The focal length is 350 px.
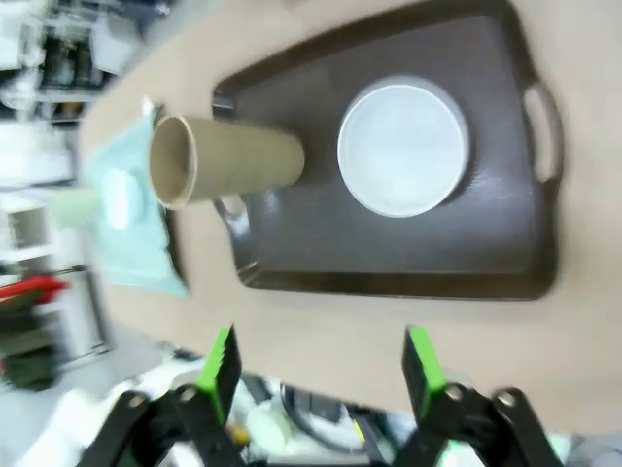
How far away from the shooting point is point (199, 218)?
23.41 inches

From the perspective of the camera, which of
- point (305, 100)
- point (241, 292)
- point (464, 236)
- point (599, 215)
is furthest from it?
point (241, 292)

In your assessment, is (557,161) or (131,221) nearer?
(557,161)

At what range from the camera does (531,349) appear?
29.1 cm

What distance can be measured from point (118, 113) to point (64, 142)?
3.25 metres

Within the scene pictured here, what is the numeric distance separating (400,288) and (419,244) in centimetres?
5.4

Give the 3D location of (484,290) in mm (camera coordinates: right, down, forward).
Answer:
(177, 45, 313)

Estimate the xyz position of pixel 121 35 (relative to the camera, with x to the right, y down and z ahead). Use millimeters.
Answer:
(-1227, -1410, 1885)

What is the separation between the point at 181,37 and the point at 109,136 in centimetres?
41.8

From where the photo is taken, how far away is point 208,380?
108 millimetres

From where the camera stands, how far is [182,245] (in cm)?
65.1

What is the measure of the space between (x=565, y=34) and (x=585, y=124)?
0.277ft

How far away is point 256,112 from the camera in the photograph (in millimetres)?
469

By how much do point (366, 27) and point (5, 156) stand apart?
3.94 meters

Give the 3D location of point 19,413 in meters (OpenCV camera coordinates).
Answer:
(-2.816, 1.686, 2.383)

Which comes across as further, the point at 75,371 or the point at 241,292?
the point at 75,371

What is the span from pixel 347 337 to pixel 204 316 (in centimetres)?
33.0

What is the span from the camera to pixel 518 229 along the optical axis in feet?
0.93

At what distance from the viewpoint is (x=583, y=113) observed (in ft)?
0.72

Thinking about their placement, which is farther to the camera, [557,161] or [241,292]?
[241,292]

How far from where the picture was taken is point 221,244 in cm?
56.7

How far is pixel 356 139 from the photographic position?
0.34 metres

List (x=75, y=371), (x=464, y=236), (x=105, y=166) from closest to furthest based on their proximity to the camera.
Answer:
(x=464, y=236), (x=105, y=166), (x=75, y=371)
